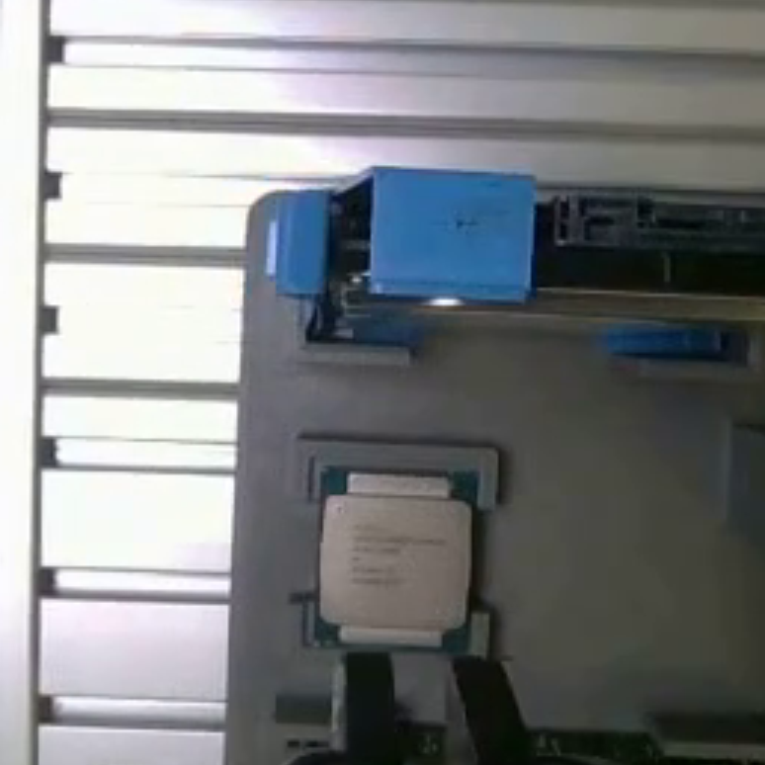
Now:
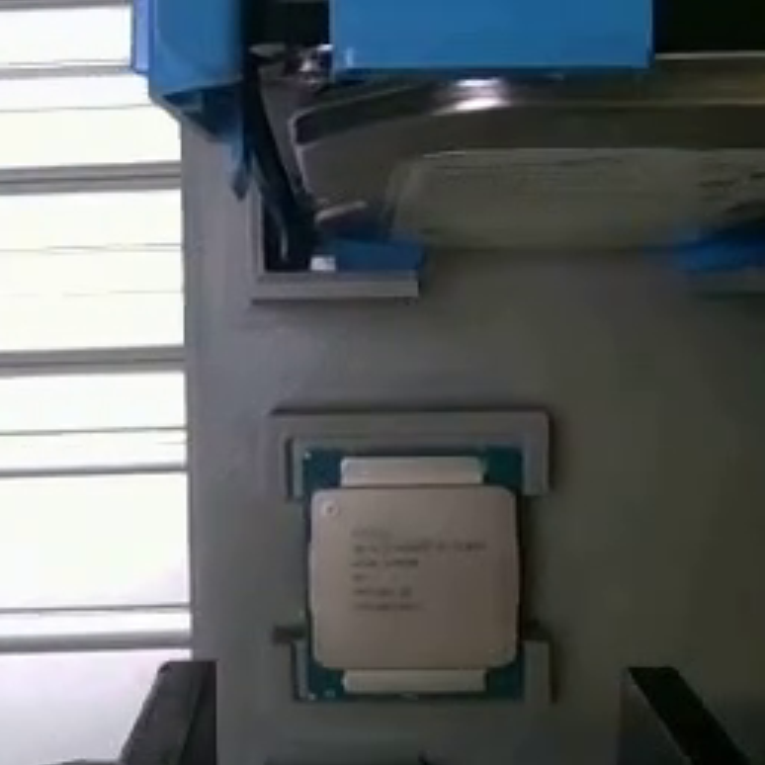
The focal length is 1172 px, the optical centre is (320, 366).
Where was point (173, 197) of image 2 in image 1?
[240, 274]
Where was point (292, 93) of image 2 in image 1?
[345, 287]
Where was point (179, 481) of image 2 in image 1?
[229, 482]
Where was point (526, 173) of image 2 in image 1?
[478, 315]
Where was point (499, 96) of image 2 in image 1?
[455, 299]
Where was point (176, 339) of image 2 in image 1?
[234, 379]
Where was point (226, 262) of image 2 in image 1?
[275, 327]
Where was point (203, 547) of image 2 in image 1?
[243, 531]
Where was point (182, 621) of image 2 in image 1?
[225, 584]
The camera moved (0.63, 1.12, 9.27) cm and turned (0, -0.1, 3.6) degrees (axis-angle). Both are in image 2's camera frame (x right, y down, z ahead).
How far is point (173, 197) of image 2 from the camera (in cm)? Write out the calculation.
In image 1: (240, 274)
Lens distortion: small
With the camera's turn undone = (240, 274) rotated by (0, 0.1, -3.6) degrees = (236, 279)
Disparity in y = 279 - 197 = 82 px
Pixels from centre = 279 - 366 = -87 px
Depth = (focal length * move down - pixels from centre * move ahead) / disparity = (1172 * 1.12 - (-87) * 9.27) / 82 = (1312.64 - (-806.49)) / 82 = 2119.13 / 82 = 25.8 cm
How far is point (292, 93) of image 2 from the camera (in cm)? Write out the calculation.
In image 1: (345, 287)
Lens distortion: small
With the camera's turn undone = (345, 287) rotated by (0, 0.1, -3.6) degrees = (342, 286)
Disparity in y = 286 - 93 = 193 px
Pixels from centre = 286 - 366 = -80 px
Depth = (focal length * move down - pixels from centre * move ahead) / disparity = (1172 * 1.12 - (-80) * 9.27) / 193 = (1312.64 - (-741.6)) / 193 = 2054.24 / 193 = 10.6 cm
